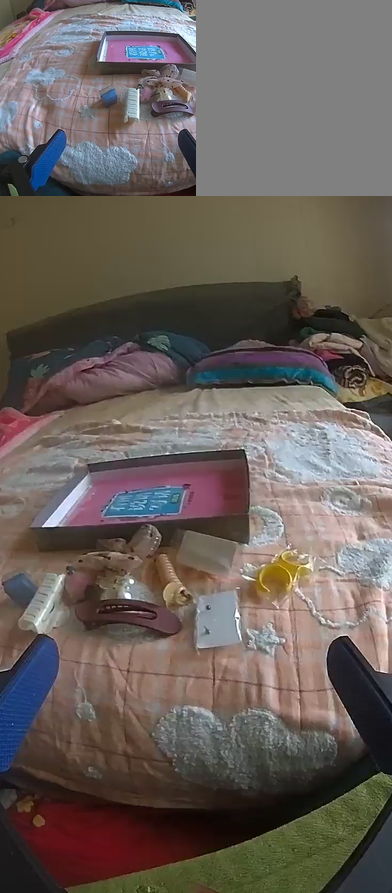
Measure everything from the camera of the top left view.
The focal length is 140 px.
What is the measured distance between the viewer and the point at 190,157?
0.075 meters

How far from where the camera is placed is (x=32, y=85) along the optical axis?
365 millimetres

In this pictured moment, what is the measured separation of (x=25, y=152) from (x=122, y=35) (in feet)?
1.627

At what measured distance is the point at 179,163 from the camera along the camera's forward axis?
0.205 m

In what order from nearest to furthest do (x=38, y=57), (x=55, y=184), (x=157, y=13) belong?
(x=55, y=184), (x=38, y=57), (x=157, y=13)

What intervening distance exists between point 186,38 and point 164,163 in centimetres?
55.2

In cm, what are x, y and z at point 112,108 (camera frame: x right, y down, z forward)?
(3.1, 2.2, 28.8)

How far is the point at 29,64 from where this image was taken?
452 mm

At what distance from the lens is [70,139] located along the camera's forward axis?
0.259 metres

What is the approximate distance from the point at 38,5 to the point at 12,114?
1369 millimetres

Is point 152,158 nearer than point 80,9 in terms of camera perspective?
Yes

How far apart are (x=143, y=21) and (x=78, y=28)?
1.174 feet

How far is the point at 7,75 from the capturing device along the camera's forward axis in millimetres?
431

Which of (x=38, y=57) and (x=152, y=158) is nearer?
(x=152, y=158)

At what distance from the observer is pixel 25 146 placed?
261mm

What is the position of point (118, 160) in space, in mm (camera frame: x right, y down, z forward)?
(34, 115, 228)

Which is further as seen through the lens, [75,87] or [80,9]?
[80,9]

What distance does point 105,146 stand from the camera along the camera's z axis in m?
0.242

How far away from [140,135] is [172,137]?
2.52 inches

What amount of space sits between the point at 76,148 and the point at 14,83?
0.304m

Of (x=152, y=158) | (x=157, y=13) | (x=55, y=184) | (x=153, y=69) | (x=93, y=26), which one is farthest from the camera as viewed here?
(x=157, y=13)

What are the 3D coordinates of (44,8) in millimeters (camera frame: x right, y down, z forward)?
(-599, -906, 1124)

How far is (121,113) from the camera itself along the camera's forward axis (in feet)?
0.913
